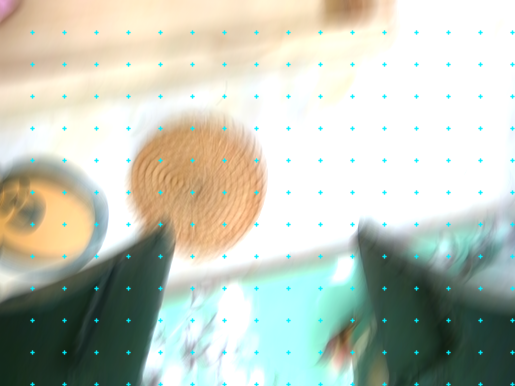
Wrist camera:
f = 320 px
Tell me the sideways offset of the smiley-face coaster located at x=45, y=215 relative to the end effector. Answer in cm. 16.7 left
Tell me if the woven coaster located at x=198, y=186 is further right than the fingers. No.
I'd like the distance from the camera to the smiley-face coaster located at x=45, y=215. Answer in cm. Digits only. 23.8
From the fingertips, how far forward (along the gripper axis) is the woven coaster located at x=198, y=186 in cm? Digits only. 8.4
